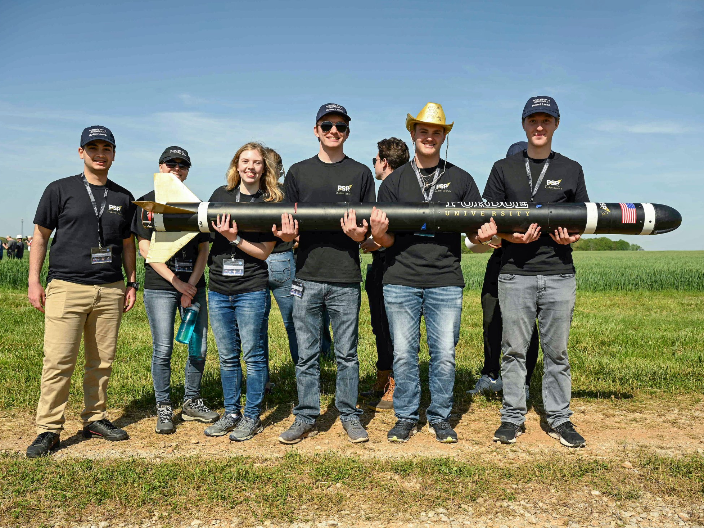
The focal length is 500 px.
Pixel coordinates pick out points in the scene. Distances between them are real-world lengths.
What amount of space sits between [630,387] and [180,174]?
21.8 feet

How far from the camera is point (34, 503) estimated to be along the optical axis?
3.94 meters

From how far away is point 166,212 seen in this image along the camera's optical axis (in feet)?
17.9

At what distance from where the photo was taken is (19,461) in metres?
4.70

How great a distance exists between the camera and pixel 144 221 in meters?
5.47

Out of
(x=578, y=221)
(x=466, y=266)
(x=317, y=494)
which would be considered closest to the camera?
(x=317, y=494)

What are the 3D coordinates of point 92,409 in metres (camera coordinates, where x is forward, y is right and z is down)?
(5.42, -2.82, 1.58)

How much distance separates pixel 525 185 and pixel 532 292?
1.14 metres

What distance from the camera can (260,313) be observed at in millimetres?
5333

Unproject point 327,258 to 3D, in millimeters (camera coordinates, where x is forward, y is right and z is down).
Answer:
(5165, -254, -60)

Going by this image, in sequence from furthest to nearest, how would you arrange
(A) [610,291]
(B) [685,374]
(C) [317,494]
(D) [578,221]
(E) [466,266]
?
(E) [466,266], (A) [610,291], (B) [685,374], (D) [578,221], (C) [317,494]

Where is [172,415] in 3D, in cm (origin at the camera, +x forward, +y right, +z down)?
(566, -203, 172)

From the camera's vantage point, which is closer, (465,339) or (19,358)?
(19,358)

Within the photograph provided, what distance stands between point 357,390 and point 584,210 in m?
3.23

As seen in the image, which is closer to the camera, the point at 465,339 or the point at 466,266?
the point at 465,339

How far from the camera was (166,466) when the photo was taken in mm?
4536

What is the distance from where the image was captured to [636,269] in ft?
80.1

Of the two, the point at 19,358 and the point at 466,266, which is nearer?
the point at 19,358

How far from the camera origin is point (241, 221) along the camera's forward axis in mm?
5284

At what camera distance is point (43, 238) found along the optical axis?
5.25 metres

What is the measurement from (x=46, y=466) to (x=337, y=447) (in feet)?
8.86

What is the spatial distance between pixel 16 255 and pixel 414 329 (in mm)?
40451

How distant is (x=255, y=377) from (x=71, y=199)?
8.78ft
